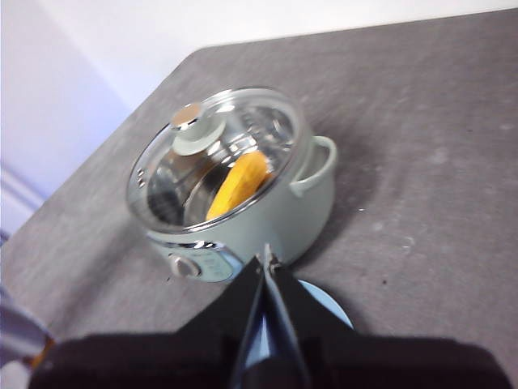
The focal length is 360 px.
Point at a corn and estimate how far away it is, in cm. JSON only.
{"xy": [245, 177], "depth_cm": 47.0}
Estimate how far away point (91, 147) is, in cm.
149.1
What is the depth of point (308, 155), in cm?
38.8
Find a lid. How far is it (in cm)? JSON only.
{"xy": [180, 172], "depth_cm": 51.1}
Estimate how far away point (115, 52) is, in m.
1.282
